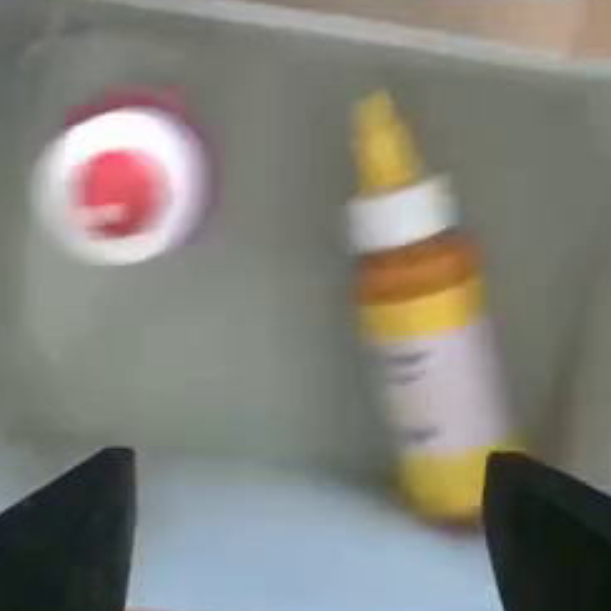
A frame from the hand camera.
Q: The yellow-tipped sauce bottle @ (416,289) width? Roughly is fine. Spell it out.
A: three centimetres
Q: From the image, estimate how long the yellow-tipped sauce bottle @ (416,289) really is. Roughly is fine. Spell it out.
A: twelve centimetres
